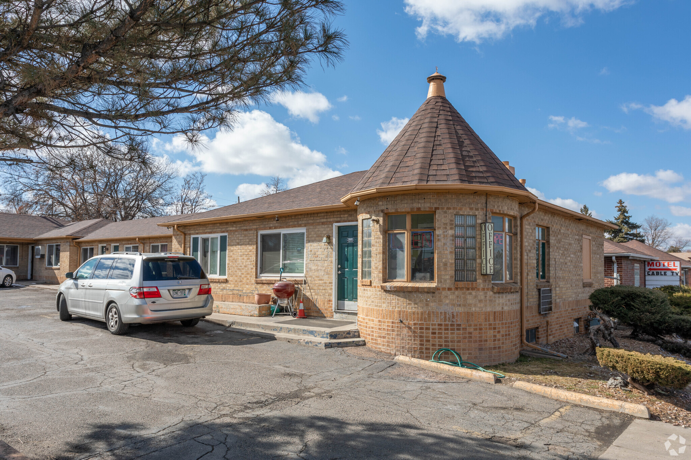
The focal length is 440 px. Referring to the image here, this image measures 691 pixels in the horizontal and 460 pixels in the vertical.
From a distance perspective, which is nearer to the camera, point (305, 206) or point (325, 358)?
point (325, 358)

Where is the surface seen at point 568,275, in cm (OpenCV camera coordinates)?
(679, 139, 1343)

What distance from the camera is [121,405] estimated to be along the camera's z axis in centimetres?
548

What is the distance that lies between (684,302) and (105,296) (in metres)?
21.1

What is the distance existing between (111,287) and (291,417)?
6.58 m

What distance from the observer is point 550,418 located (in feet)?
18.9

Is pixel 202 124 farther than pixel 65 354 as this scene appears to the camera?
No

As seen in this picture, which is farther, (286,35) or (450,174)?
(450,174)

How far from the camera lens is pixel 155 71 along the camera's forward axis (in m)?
5.25

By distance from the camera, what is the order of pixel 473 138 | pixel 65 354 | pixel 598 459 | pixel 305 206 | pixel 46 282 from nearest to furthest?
pixel 598 459
pixel 65 354
pixel 473 138
pixel 305 206
pixel 46 282

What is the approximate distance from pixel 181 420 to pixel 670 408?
709 cm

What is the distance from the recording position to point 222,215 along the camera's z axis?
582 inches

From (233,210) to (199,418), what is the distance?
1087cm

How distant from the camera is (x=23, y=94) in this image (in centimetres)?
468

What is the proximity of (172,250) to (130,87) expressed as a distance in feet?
52.8

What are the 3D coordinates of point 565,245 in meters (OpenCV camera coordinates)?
(6.71, 0.48, 13.42)

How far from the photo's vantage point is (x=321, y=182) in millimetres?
15641

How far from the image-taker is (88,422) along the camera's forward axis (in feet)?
16.1

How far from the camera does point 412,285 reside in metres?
8.73

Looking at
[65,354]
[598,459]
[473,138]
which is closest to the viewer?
[598,459]

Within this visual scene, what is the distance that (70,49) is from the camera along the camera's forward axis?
4.82 m

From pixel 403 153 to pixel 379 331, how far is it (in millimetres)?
3818

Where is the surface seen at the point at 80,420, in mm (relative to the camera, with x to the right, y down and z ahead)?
(-2977, 2138, 4949)
